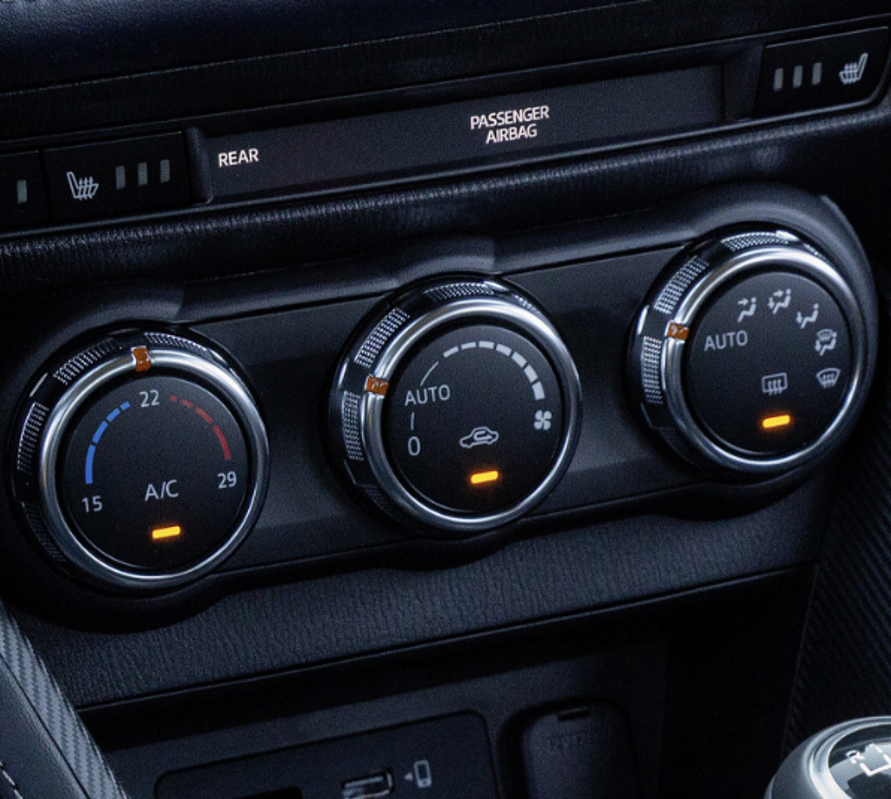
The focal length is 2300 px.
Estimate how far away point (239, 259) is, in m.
0.560
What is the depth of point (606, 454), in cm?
59.6
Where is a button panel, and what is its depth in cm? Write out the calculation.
Position in the image: (117, 177)
Opposite edges: (50, 187), (187, 168)
Size in pixels = √((187 - 50)² + (187 - 168)²) = 138 px
Physical size ≈ 3.2 cm
Distance = focal length × physical size / size in pixels = 2300 × 3.2 / 138 = 53.3 cm
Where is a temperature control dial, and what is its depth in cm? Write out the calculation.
Position in the image: (139, 461)
Opposite edges: (100, 581), (184, 338)
Size in pixels = √((184 - 100)² + (581 - 338)²) = 257 px
Physical size ≈ 6.1 cm
Distance = focal length × physical size / size in pixels = 2300 × 6.1 / 257 = 54.6 cm
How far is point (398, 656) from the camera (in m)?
0.605
